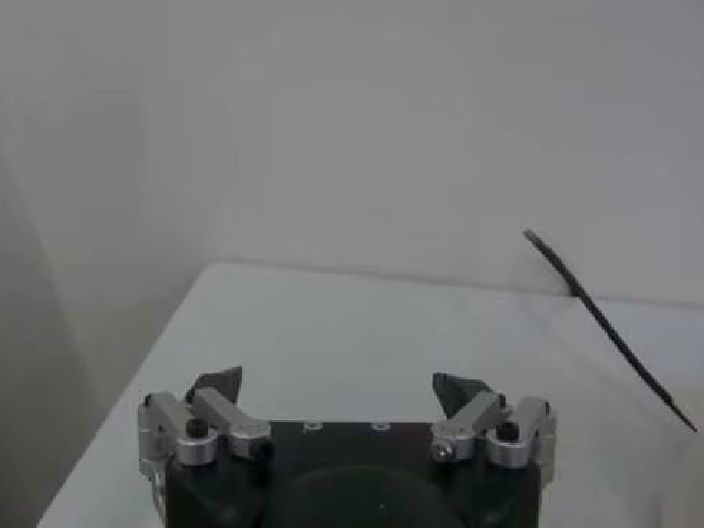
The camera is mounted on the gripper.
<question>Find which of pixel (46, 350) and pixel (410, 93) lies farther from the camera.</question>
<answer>Pixel (46, 350)</answer>
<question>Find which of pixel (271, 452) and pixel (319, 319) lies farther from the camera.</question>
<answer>Pixel (319, 319)</answer>
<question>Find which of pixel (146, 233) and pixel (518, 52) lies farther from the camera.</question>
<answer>Pixel (146, 233)</answer>
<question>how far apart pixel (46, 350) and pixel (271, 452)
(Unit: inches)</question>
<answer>Around 24.1 inches</answer>
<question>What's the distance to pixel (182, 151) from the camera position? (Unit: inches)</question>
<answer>Around 19.9 inches</answer>
